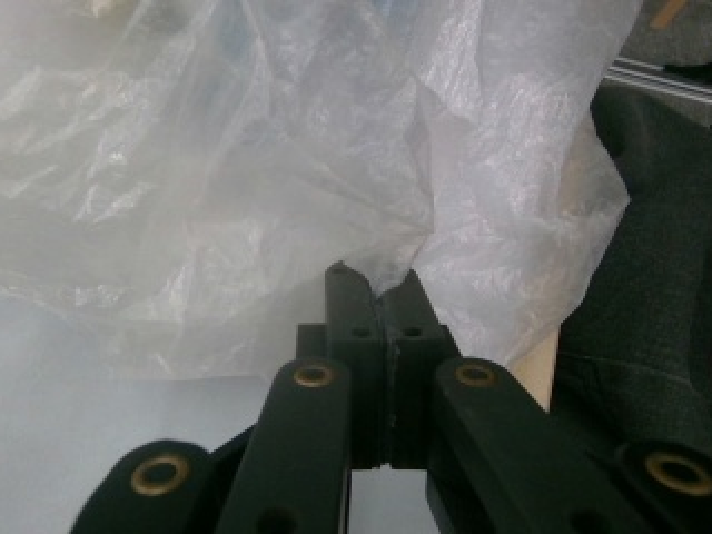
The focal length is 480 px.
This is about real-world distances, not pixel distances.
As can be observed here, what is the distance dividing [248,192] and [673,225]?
0.718 feet

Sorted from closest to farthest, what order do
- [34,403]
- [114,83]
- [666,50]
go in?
[34,403] < [114,83] < [666,50]

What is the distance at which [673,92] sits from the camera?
1247 mm

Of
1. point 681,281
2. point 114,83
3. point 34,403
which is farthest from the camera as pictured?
point 681,281

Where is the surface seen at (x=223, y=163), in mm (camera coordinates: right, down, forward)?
(-35, -27, 124)

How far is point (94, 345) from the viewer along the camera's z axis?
0.109m

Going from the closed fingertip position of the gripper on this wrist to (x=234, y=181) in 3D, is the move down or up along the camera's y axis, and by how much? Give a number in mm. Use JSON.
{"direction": "up", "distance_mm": 30}

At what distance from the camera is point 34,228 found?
11.8 cm

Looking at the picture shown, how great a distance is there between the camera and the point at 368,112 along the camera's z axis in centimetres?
12.5

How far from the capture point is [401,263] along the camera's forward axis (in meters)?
0.107

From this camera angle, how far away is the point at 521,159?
134 mm

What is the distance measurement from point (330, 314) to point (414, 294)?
1.8 cm

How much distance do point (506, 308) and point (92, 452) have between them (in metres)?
0.107

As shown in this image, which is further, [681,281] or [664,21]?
[664,21]

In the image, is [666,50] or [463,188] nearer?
[463,188]

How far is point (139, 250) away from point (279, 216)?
1.46 inches

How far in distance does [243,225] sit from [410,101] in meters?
0.055

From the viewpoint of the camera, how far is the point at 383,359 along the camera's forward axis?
81 mm

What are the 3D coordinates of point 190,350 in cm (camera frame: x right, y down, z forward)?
(-3.8, 1.9, 10.7)

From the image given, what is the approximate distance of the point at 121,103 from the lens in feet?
0.448

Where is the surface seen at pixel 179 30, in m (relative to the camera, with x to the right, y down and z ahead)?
(-0.053, -0.071, 0.140)

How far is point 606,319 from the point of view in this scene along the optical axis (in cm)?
22.8

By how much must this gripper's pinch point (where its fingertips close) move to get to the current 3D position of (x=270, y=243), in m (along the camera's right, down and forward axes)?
(-0.022, -0.013, 0.004)

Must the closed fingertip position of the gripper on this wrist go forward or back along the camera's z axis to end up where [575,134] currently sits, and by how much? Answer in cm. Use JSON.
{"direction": "forward", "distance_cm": 4.2}

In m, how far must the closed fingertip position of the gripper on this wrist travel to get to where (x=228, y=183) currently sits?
0.046

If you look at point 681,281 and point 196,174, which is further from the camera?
point 681,281
